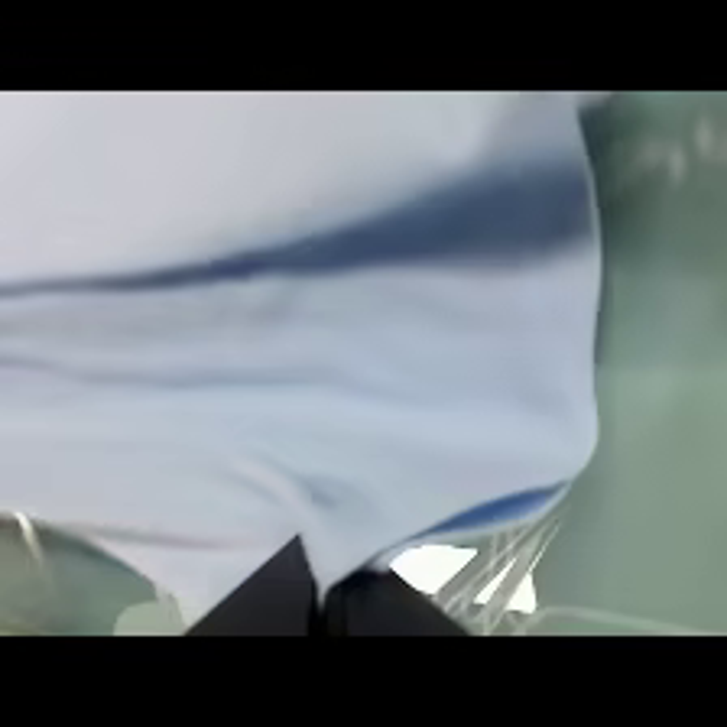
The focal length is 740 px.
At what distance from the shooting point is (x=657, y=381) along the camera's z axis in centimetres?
18.7

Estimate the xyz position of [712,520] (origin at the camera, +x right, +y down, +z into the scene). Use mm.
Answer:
(102, 30, 192)

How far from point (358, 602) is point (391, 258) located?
0.111 metres

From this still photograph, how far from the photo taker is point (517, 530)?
0.771 feet

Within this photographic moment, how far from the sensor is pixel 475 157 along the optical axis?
0.631ft

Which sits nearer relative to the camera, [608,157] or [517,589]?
[608,157]

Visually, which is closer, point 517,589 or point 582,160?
point 582,160

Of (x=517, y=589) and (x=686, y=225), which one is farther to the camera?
(x=517, y=589)

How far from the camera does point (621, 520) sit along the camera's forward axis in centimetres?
21.0

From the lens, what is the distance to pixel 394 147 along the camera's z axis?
20.5 cm

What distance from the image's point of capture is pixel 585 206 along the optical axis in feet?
0.601

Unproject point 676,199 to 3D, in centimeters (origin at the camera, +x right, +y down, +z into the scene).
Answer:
(8.1, -4.6, 16.8)

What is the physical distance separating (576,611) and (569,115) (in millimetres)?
147

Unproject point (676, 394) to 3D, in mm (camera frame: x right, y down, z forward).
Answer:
(89, -2, 185)

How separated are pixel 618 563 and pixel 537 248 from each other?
0.310 ft

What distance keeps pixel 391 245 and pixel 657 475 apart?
0.317ft

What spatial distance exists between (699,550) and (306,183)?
0.150 m

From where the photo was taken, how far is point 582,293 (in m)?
0.195

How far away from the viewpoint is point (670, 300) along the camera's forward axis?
17.7 cm

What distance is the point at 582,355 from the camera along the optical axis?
0.660 ft
